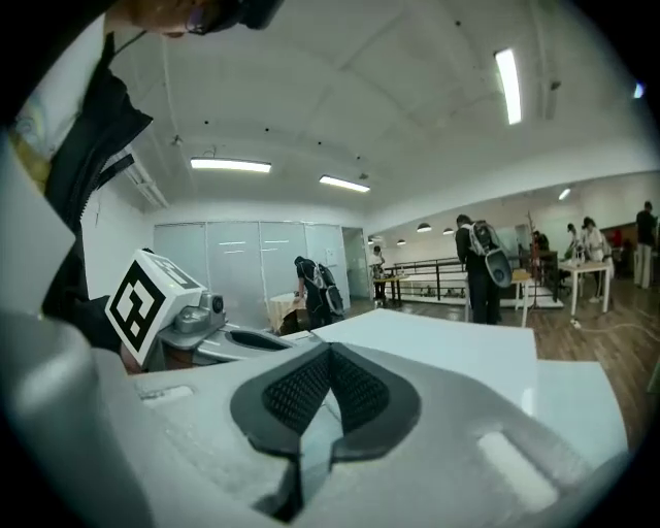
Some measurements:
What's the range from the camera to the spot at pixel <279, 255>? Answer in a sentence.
The distance between the camera and the spot at pixel <279, 255> comes out to 10.7 feet.
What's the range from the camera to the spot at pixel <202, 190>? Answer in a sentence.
The distance between the camera and the spot at pixel <202, 190> comes out to 8.0 feet.
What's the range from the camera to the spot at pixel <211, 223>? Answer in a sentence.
The distance between the camera and the spot at pixel <211, 223> comes out to 8.4 feet.
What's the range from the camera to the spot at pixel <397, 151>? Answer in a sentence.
The distance between the camera and the spot at pixel <397, 151> comes out to 9.6 feet.
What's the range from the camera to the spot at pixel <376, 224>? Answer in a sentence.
The distance between the camera and the spot at pixel <376, 224> comes out to 14.8 feet.
